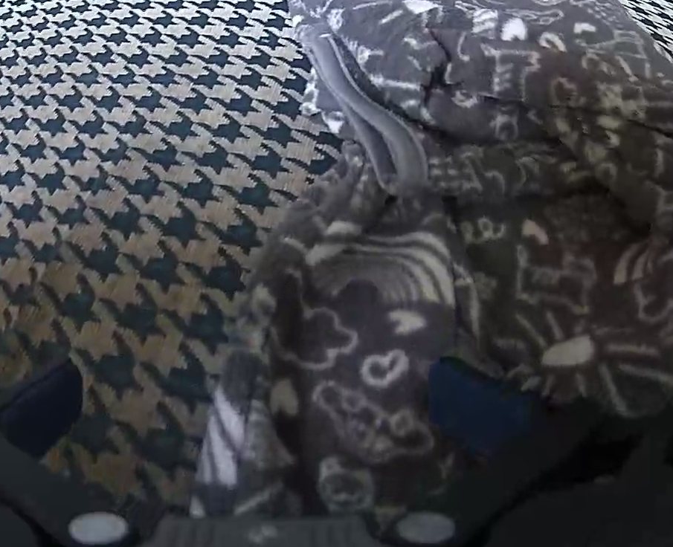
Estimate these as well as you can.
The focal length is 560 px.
Distance of point <638, 10> from camera < 200 mm?
=> No.
Point <358, 325> is it farther from camera than point <502, 181>?
=> No.
Say the depth of point <659, 291>. (Unit: mm) Tell me briefly.
=> Depth: 165 mm.
Camera-wise, point <378, 258> or point <19, 61>, which is closer? Tell me briefly.
=> Point <378, 258>, by the look of it.
Looking at this photo, what's the depth of point <237, 447>, in mm? Tell me briefly.
=> I'd estimate 147 mm.
What is the true 3D distance from point <19, 61> to point <378, 258>, in mm? Tell me briefly.
=> roughly 278 mm
Estimate the real-world distance between point <638, 10> and point <237, 447>. (Unit: mm) Tell me briefly.
=> approx 427 mm
